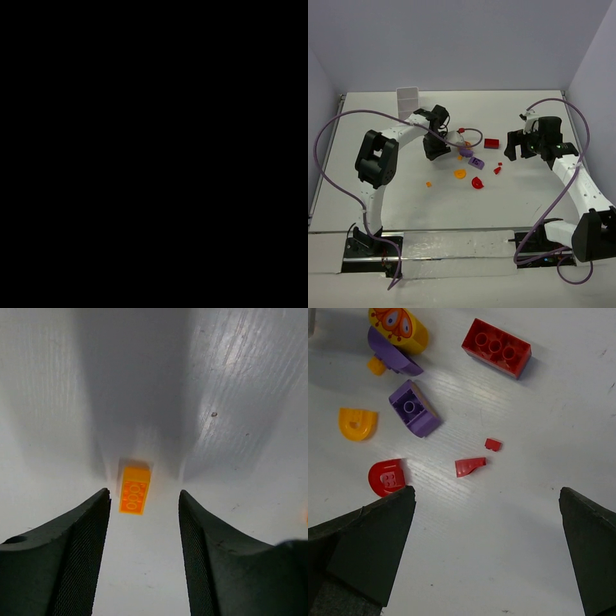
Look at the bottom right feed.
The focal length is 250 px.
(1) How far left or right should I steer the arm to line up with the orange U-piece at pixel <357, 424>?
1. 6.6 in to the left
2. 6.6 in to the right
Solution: 1.
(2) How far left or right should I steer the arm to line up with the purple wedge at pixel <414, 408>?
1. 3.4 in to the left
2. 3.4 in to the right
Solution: 1.
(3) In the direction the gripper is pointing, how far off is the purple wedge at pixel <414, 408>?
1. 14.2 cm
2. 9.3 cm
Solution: 1.
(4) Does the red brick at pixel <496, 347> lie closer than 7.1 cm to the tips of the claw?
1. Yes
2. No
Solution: 2.
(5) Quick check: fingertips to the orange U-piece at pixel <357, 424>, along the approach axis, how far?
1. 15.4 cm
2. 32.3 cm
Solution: 1.
